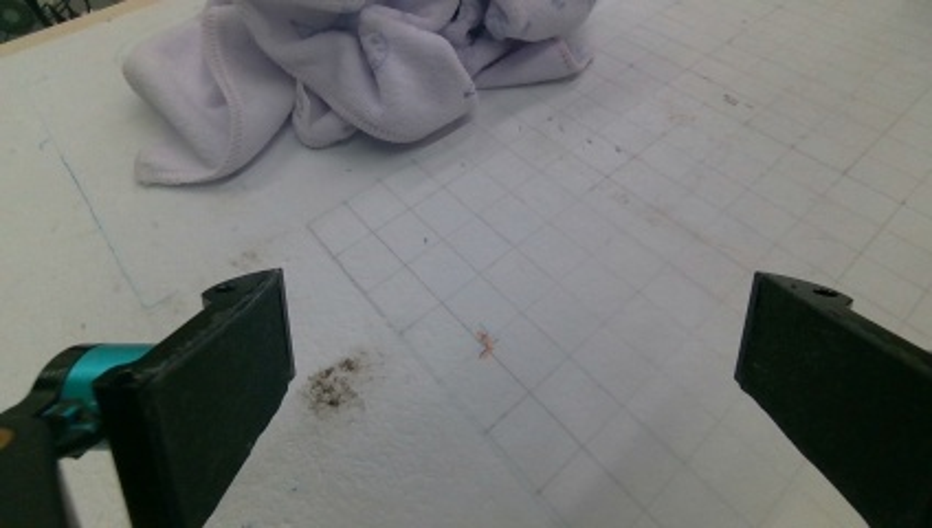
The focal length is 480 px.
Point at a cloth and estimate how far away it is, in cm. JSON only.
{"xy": [370, 67], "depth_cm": 22.0}
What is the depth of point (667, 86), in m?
0.257
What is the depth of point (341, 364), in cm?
17.1
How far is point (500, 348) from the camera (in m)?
0.172
